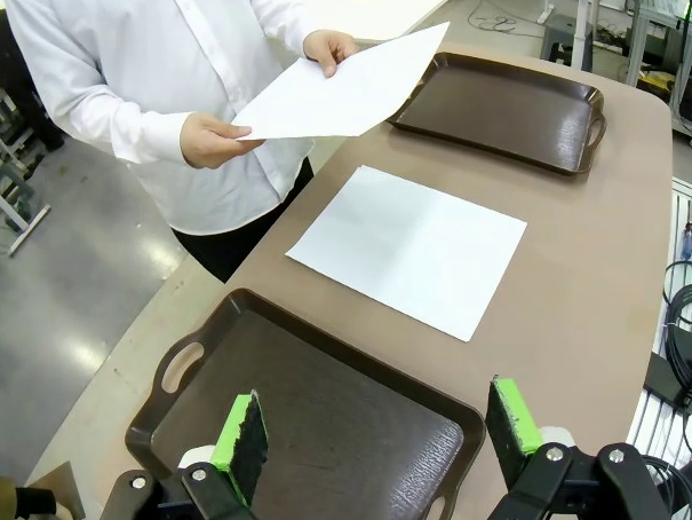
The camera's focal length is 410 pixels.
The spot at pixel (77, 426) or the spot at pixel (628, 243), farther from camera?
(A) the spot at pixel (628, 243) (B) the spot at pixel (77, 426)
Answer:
B
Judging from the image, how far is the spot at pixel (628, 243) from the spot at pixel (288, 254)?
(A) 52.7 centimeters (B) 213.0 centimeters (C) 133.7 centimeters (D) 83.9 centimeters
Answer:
A
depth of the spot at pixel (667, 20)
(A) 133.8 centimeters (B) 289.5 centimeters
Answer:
A
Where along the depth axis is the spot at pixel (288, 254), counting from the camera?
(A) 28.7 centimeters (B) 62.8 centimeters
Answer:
B
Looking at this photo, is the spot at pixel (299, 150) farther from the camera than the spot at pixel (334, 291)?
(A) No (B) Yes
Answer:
B
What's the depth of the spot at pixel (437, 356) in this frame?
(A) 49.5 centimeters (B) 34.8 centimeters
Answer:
A
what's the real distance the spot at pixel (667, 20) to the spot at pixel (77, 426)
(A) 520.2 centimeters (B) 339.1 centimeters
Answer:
B
